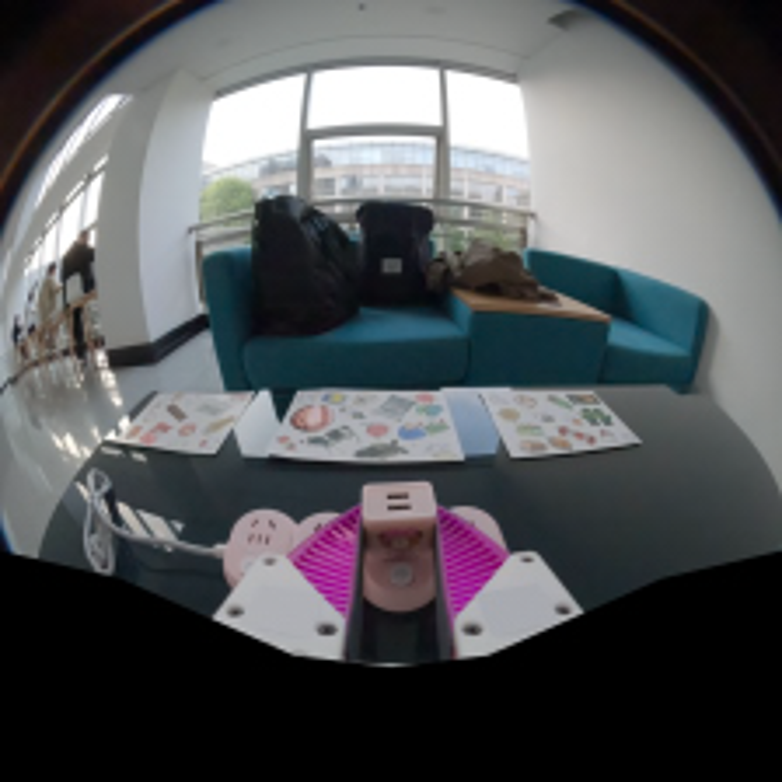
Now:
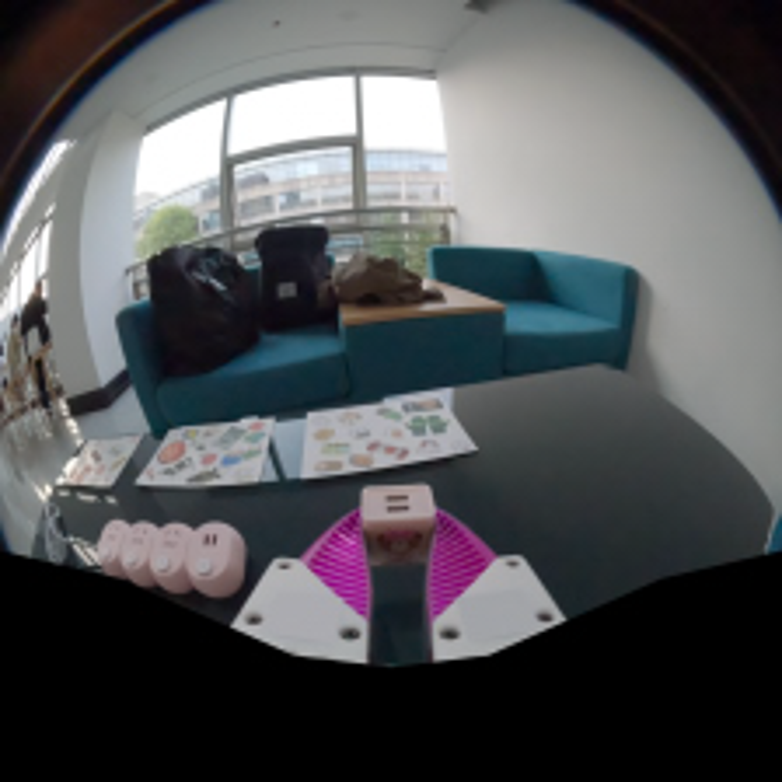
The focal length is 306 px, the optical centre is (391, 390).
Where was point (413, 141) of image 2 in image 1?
[497, 142]
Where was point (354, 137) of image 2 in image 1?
[439, 129]
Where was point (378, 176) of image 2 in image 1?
[461, 171]
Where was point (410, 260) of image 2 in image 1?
hidden
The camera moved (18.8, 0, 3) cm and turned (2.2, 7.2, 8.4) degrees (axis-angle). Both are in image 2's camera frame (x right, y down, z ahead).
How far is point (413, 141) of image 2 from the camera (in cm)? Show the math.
Same point in image 1: (497, 142)
Lens distortion: too large to triangulate
Depth ~ 232.1 cm
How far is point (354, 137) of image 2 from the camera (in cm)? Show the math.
Same point in image 1: (439, 129)
Lens distortion: too large to triangulate
Depth ~ 223.8 cm
